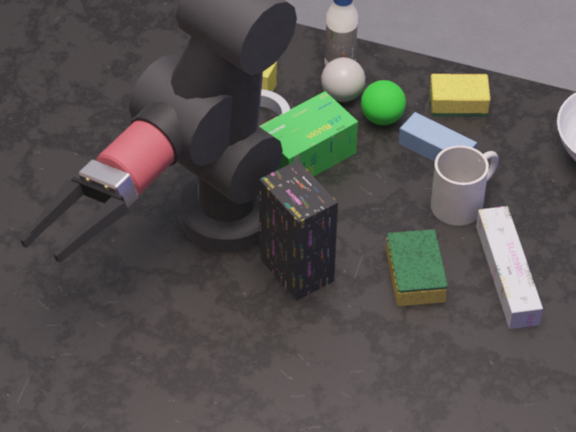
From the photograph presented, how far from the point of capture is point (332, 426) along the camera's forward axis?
94.39 inches

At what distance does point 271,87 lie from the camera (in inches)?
109.93

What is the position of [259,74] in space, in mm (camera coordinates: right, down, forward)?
(-37, -186, 2413)

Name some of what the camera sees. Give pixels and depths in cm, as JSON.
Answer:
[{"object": "box", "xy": [297, 230], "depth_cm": 242.7}, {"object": "sponge", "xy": [416, 268], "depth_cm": 253.2}]

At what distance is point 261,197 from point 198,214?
14.4 cm

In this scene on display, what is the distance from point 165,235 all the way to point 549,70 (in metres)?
1.802

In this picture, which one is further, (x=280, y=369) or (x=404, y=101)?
(x=404, y=101)

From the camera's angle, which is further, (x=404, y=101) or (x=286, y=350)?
(x=404, y=101)

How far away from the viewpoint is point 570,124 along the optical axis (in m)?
2.730

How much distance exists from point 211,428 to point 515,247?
50.5 cm

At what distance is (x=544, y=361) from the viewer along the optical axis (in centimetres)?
247.3

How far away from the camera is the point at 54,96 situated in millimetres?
2796

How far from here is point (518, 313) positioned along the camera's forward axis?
248.4 cm

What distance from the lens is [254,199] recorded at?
2.597 metres

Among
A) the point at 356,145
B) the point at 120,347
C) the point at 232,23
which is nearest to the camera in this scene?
the point at 232,23

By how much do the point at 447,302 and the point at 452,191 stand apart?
0.529 feet

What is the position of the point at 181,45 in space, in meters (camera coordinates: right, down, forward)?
(-0.166, -0.268, 2.876)

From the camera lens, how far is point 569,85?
13.681 feet
